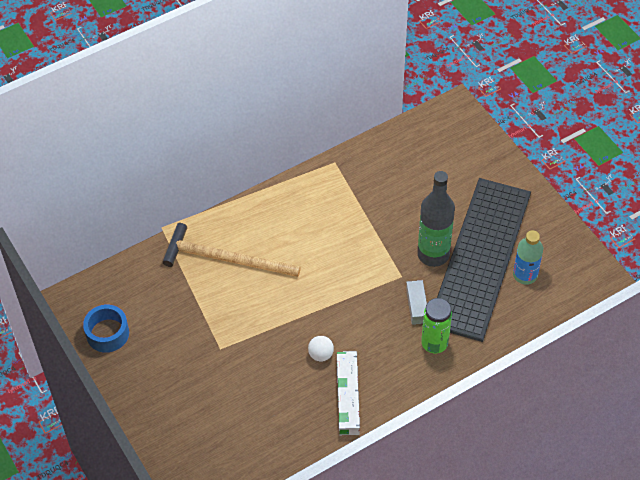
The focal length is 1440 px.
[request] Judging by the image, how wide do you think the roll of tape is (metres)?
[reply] approx. 0.10 m
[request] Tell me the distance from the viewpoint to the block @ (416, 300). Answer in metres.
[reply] approx. 3.25 m
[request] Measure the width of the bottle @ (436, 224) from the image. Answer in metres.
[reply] approx. 0.07 m
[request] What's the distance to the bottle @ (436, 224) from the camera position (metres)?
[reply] approx. 3.20 m
